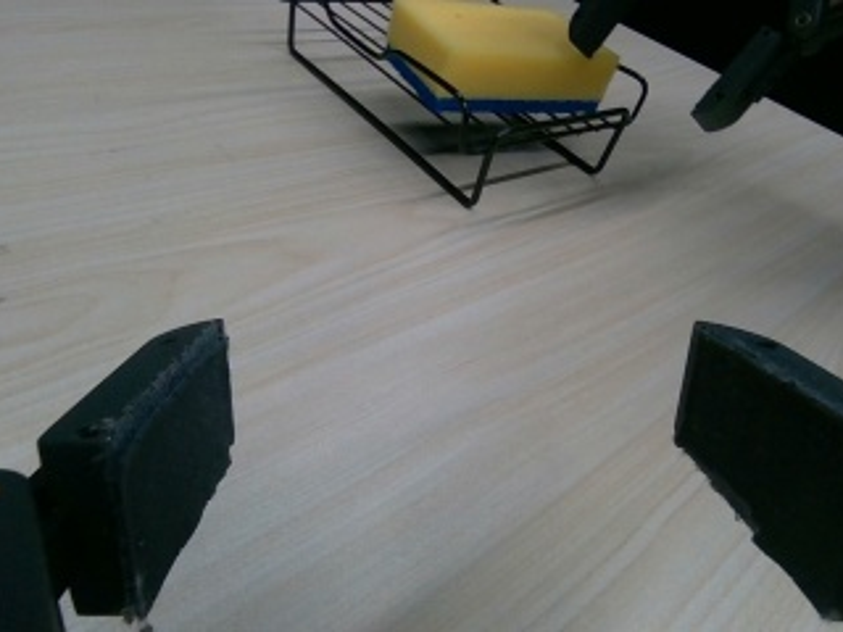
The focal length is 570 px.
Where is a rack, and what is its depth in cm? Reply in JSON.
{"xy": [501, 138], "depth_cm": 27.7}
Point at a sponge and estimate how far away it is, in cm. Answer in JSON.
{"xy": [496, 48], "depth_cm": 28.0}
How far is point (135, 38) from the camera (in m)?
0.355
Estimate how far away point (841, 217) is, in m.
0.386
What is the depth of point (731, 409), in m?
0.084
